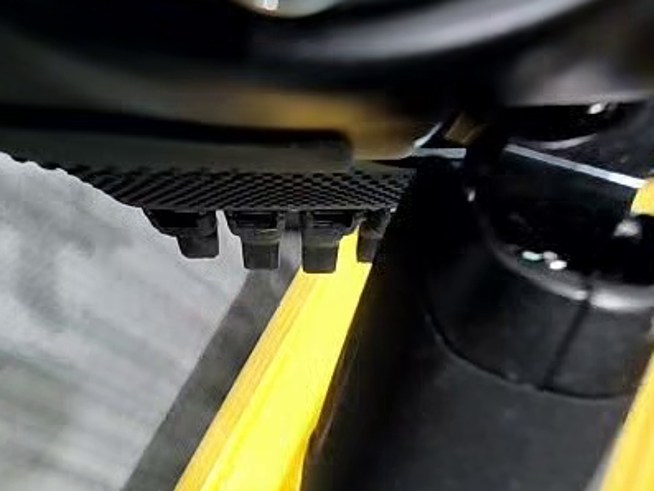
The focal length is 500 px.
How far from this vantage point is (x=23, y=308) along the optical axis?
1.827 ft

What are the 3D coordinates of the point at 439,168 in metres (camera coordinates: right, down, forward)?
(0.014, -0.009, 0.065)

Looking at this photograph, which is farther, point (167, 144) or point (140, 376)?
point (140, 376)

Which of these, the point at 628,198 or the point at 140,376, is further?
the point at 140,376

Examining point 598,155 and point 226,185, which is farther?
point 226,185

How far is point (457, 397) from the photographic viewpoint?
6.4 cm

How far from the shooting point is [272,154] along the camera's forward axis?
2.55 inches

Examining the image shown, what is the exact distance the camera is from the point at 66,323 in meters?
0.587

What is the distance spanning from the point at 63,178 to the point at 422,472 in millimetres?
616

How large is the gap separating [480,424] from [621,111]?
0.041 m

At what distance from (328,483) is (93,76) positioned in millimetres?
67

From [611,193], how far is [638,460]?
1.134 feet

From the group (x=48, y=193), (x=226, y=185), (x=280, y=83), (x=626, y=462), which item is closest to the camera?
(x=280, y=83)

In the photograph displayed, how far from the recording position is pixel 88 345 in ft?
1.979

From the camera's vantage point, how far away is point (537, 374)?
0.200 ft

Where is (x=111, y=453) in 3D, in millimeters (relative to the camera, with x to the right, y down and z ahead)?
(-286, 276, 625)

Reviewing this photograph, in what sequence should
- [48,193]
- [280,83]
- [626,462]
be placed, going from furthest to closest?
[48,193]
[626,462]
[280,83]

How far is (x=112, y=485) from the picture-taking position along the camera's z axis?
62.7 centimetres

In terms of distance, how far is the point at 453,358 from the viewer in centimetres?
6.2

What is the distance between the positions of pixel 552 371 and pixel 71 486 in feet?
2.291

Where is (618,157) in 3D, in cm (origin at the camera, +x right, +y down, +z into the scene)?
(3.5, -1.0, 6.4)

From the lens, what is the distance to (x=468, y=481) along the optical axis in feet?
0.228

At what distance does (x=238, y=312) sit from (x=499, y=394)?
71.2cm
